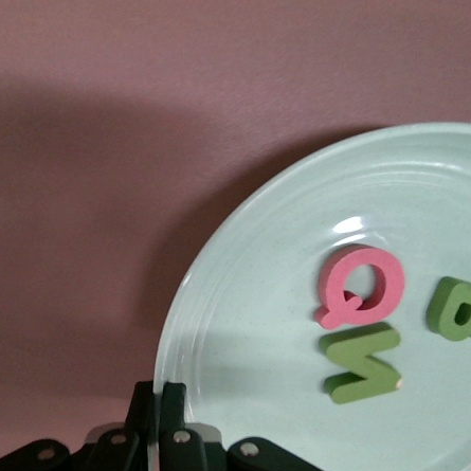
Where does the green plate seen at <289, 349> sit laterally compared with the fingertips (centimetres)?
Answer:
right 5.4
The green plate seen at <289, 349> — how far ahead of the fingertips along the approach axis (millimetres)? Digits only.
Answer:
9
